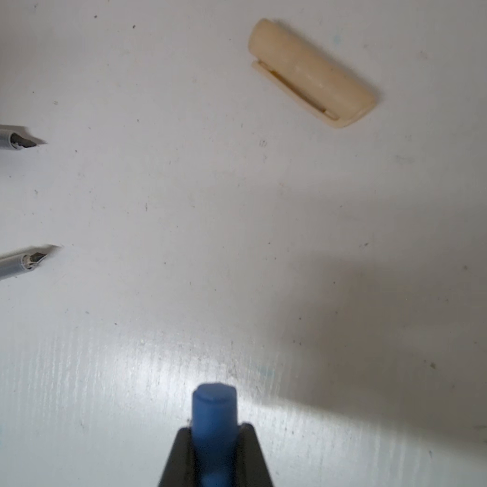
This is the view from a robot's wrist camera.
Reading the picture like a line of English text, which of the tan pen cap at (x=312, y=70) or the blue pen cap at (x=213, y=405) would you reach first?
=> the blue pen cap
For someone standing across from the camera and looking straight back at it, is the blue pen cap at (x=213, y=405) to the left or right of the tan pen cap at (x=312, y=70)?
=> right
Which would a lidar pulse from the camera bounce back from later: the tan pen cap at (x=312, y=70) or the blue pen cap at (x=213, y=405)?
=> the tan pen cap
